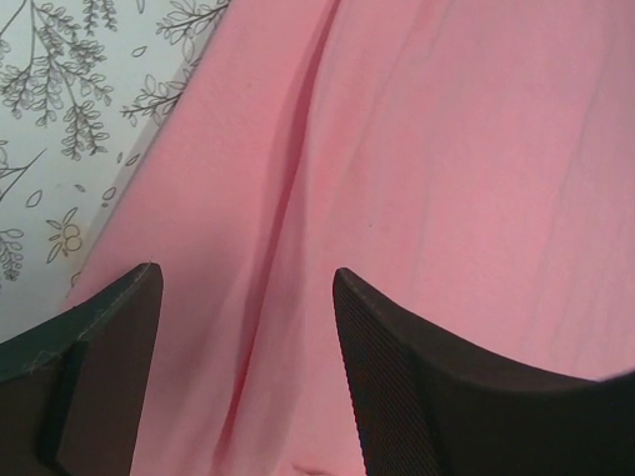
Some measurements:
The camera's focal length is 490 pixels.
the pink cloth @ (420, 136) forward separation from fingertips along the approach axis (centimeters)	8.8
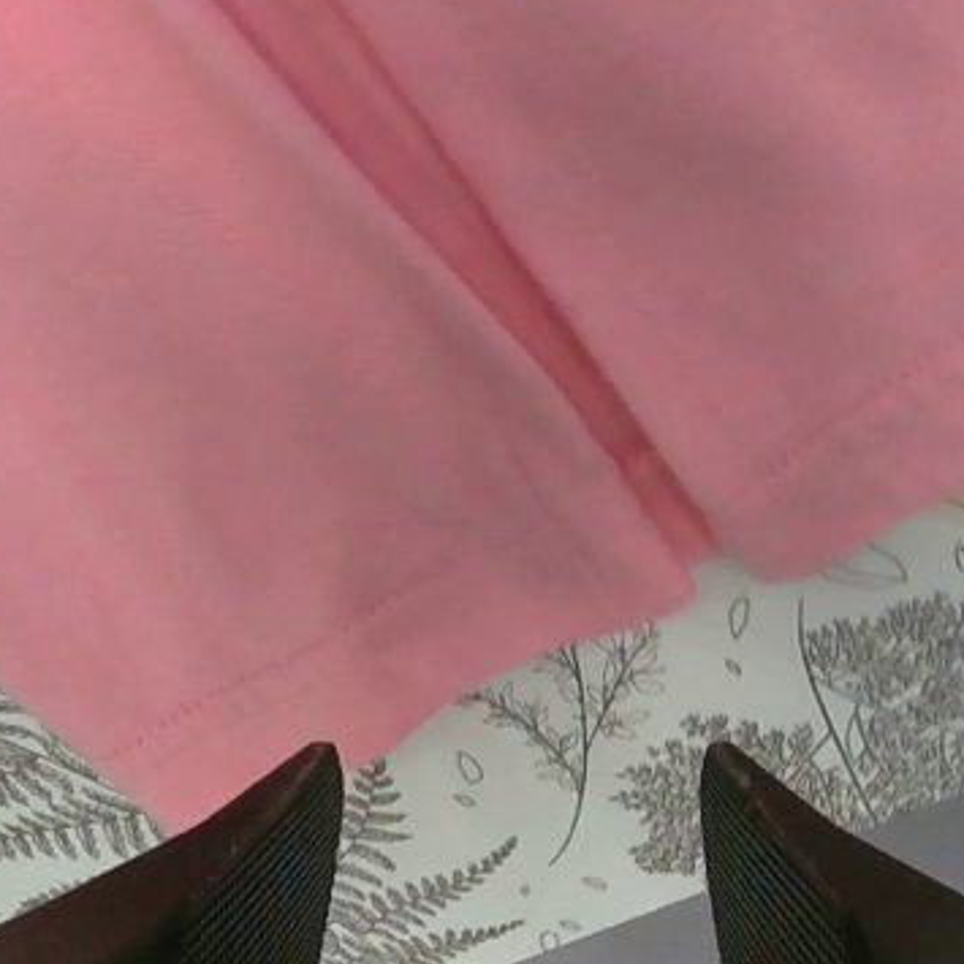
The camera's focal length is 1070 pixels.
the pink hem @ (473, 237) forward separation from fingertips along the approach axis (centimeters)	4.7
